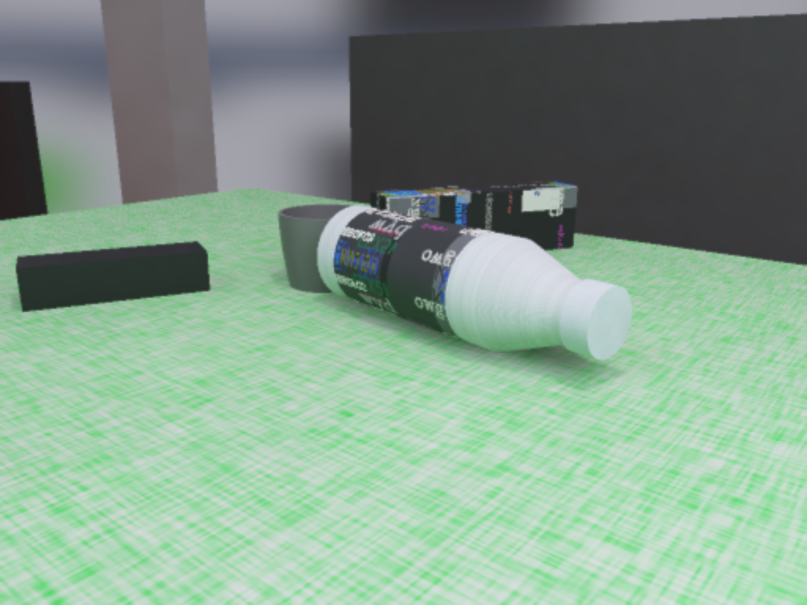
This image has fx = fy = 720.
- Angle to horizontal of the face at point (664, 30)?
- Approximately 90°
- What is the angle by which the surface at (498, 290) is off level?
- Approximately 69°
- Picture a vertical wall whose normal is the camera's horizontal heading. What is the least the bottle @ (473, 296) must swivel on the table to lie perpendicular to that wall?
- Approximately 41°
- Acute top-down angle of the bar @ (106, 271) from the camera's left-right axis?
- Approximately 26°
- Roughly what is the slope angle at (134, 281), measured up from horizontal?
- Approximately 90°
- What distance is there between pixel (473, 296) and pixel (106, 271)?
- Approximately 210 mm
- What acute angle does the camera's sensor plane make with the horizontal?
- Approximately 73°
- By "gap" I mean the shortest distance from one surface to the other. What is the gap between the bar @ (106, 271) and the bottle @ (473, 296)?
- Approximately 71 mm
